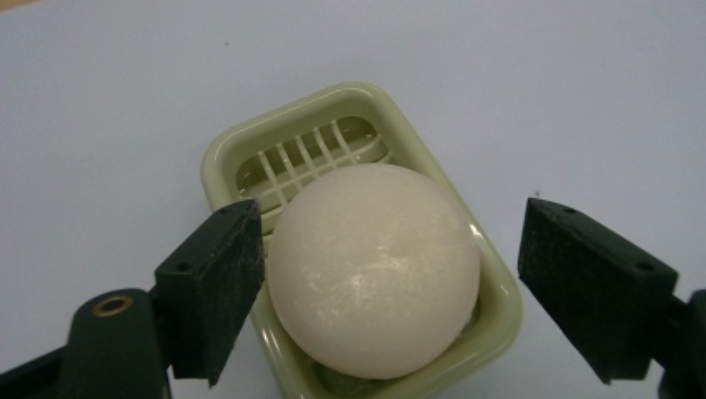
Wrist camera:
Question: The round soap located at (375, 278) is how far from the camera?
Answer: 4.0 in

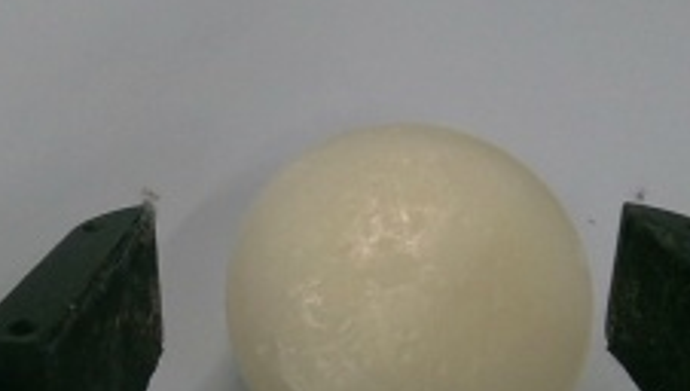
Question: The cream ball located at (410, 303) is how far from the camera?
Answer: 4.4 in

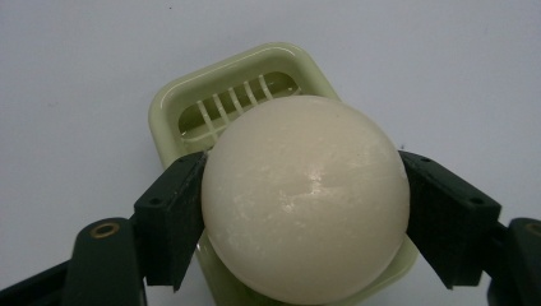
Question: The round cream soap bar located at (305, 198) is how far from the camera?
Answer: 2.8 in

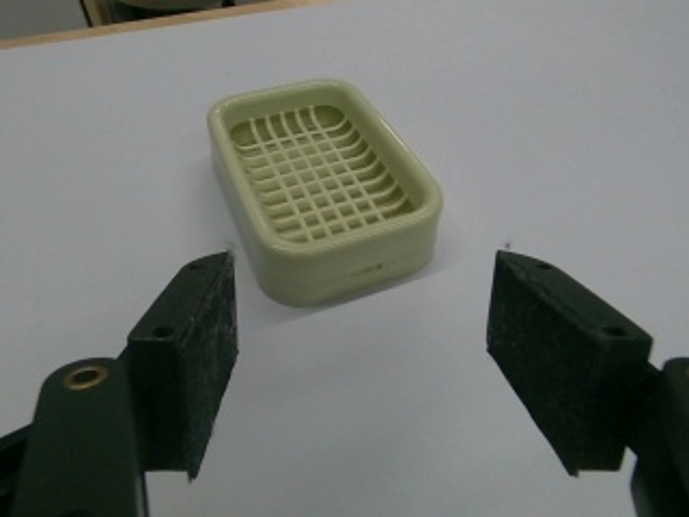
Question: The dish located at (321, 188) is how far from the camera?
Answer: 8.7 in

